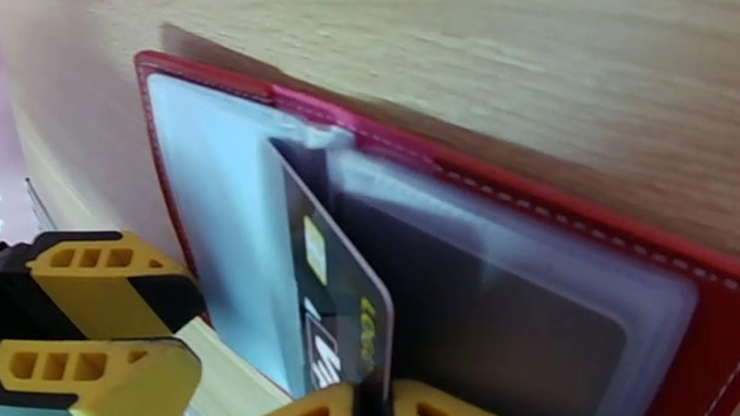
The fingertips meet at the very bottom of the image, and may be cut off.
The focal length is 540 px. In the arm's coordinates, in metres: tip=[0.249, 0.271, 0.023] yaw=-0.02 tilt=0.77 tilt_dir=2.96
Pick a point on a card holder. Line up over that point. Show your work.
Card holder: pixel (677, 324)
Where the gripper would land: (381, 403)
Error right in the image ≈ 0.042 m
Error up in the image ≈ 0.035 m
Image right, in the arm's axes = (cos(yaw), sin(yaw)) = (cos(-0.02), sin(-0.02)) = (1.000, -0.020)
Image up, in the arm's axes = (-sin(yaw), cos(yaw)) = (0.020, 1.000)
Move = error right × image right + error up × image up = 0.042 × (1.000, -0.020) + 0.035 × (0.020, 1.000) = (0.043, 0.034) m
Target = tip + move = (0.249, 0.271) + (0.043, 0.034) = (0.292, 0.305) m
Distance to move = √(0.043² + 0.034²) = 0.055 m
Lined up before the move (within 0.02 m)? 0.055 ≥ 0.02, so no
